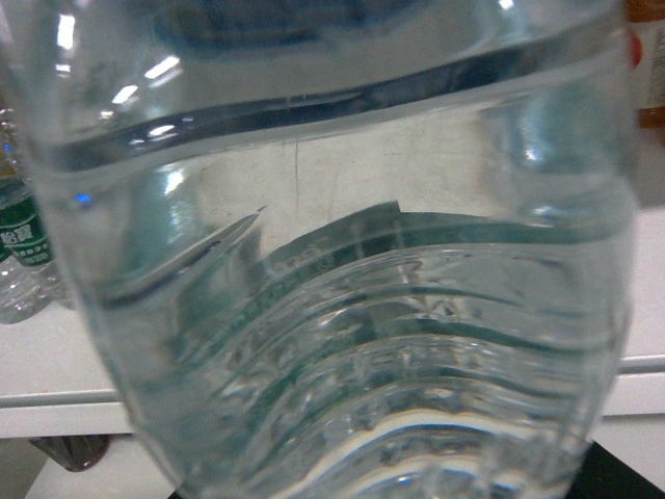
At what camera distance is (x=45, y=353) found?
1.180 ft

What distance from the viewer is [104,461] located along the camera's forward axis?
0.60 meters

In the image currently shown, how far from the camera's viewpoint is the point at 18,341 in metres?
0.38

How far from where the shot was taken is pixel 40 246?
246 millimetres

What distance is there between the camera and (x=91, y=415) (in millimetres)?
309

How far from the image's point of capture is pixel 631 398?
0.24 metres

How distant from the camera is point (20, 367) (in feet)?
1.16

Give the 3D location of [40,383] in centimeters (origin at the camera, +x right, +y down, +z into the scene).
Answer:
(-24.6, 10.0, 33.5)

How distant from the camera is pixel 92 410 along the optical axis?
1.008ft

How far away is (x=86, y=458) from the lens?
0.57 m
